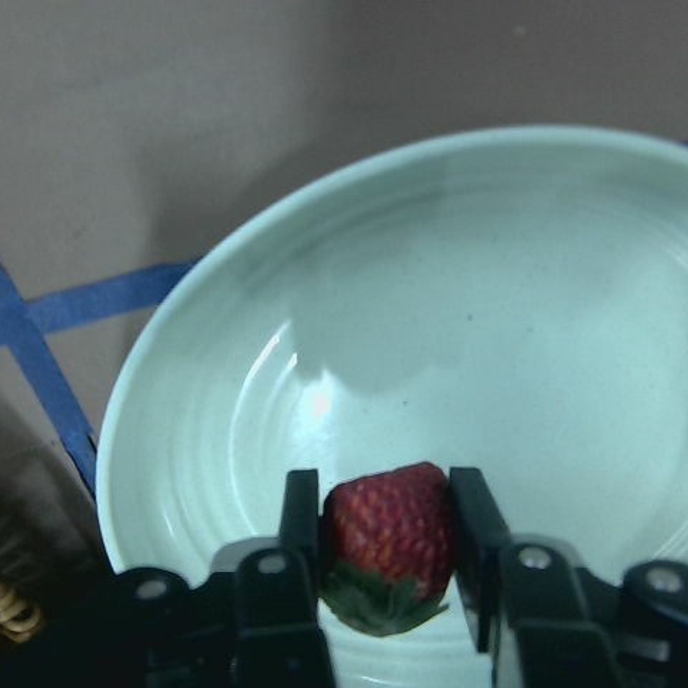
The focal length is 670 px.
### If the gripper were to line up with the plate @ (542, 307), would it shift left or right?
right

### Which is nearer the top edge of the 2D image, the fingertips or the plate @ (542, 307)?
the plate @ (542, 307)

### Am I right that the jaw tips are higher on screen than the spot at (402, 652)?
yes

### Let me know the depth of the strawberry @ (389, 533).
0.133 meters

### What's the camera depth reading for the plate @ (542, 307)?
0.165 meters

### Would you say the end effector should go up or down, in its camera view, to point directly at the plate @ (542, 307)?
up

